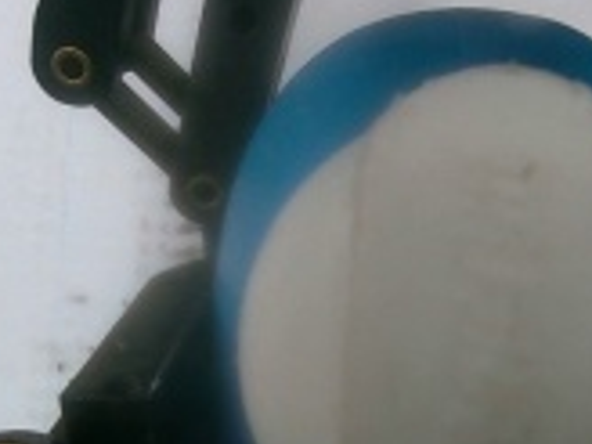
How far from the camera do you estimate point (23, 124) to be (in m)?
0.382

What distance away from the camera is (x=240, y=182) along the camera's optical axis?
9.9cm

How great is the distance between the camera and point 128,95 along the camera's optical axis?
0.357 ft

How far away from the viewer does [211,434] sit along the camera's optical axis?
85mm

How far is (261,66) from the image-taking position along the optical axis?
10.0 centimetres

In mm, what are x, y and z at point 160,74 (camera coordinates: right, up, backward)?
(-18, 19, -108)

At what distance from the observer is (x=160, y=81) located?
108mm

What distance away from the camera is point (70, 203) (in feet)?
1.221

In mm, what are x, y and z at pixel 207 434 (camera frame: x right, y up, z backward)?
(-9, -23, -84)

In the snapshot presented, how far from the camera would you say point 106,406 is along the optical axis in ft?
0.227

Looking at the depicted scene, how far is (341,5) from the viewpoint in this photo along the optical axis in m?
0.359

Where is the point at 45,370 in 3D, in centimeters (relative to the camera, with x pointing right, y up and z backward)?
(-11.3, -6.8, -36.4)
